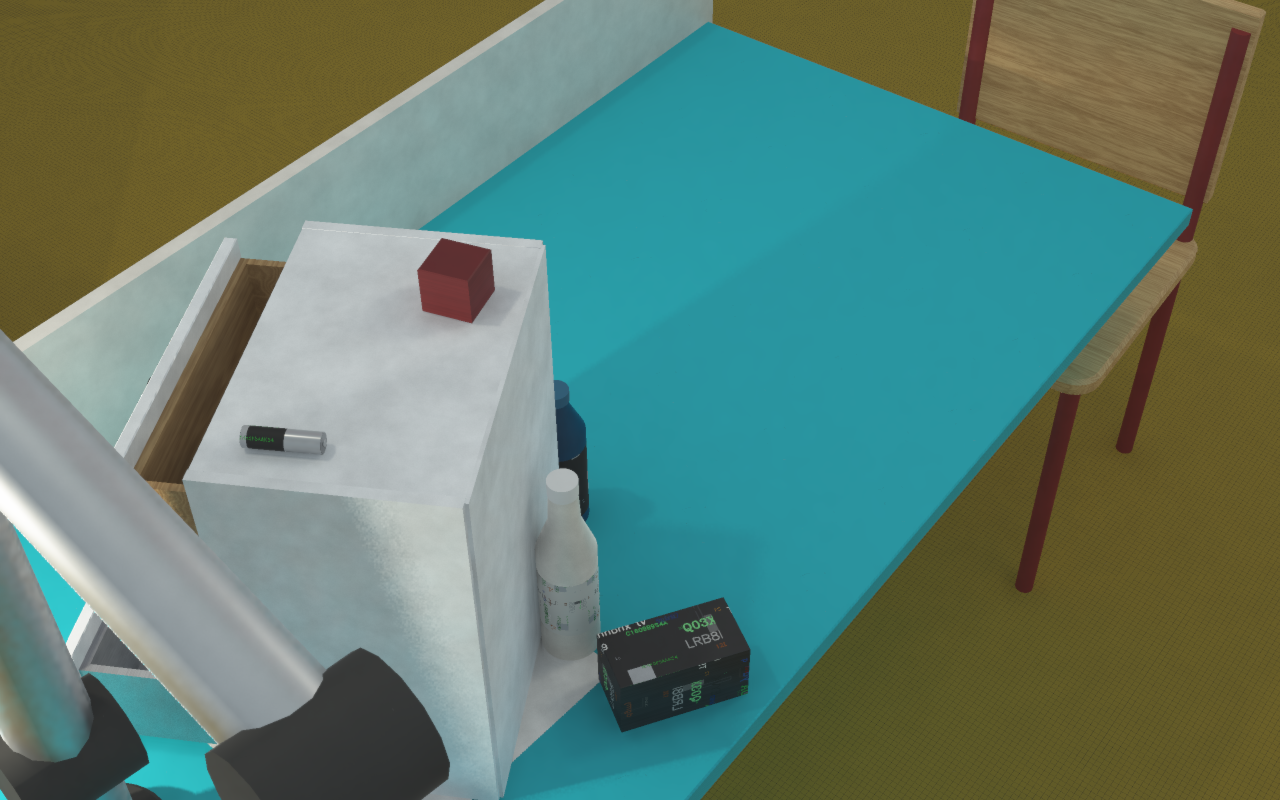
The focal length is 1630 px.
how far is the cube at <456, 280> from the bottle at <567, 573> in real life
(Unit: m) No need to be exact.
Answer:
0.3
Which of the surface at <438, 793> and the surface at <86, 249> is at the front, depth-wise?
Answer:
surface at <438, 793>
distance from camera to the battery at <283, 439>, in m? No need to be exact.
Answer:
1.3
